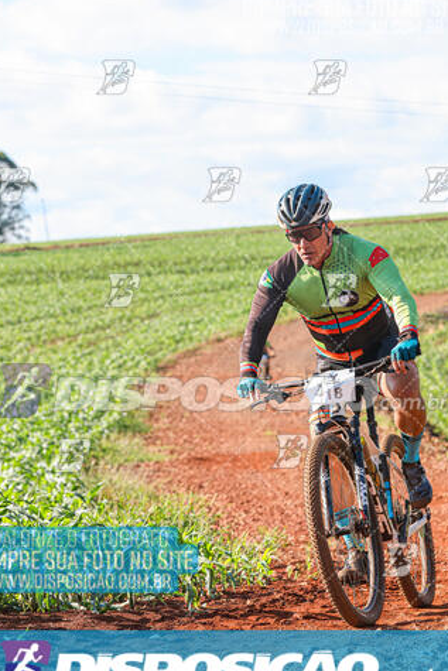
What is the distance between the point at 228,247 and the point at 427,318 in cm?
2804

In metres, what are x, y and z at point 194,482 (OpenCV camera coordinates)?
(-0.40, 1.97, 10.16)

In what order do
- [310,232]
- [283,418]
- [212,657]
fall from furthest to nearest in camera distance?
[283,418] → [310,232] → [212,657]

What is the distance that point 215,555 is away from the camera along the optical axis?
5389 mm

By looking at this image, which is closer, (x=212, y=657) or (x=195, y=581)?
(x=212, y=657)

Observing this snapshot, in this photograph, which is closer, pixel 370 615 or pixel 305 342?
pixel 370 615

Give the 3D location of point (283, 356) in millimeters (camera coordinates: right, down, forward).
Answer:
(1727, 615, 21991)

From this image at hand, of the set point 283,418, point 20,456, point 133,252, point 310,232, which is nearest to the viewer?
point 310,232

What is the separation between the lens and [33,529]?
4980 millimetres

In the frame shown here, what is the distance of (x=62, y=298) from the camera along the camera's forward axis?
120 ft

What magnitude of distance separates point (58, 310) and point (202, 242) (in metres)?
22.8

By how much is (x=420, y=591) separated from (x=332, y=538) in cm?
119

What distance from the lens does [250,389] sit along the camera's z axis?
179 inches

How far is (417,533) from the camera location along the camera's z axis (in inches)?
211

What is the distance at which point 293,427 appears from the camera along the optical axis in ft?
45.9

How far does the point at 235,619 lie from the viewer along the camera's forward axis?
4.67 m

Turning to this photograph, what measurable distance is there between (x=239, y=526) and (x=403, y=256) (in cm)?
3861

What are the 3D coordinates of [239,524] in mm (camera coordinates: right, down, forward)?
(160, 1961, 7866)

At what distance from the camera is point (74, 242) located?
64.0 m

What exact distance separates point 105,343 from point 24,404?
1089cm

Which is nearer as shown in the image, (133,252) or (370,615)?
(370,615)

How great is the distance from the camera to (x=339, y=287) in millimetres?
4903

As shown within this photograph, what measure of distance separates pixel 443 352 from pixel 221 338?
26.0 ft
